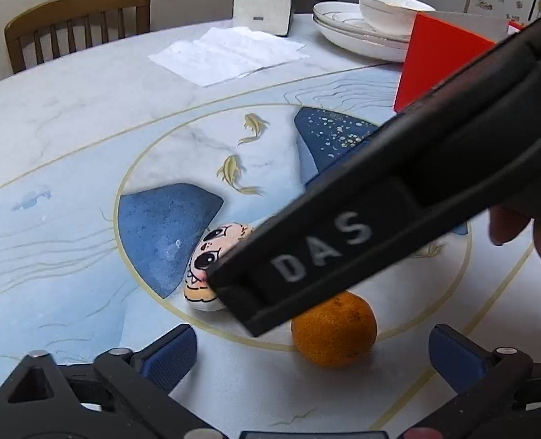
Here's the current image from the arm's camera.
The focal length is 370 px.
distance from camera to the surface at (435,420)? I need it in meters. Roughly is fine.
0.06 meters.
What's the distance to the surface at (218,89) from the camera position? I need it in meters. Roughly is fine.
0.37 meters.
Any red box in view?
Yes.
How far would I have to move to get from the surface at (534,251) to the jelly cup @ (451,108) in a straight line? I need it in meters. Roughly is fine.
No jelly cup in view.
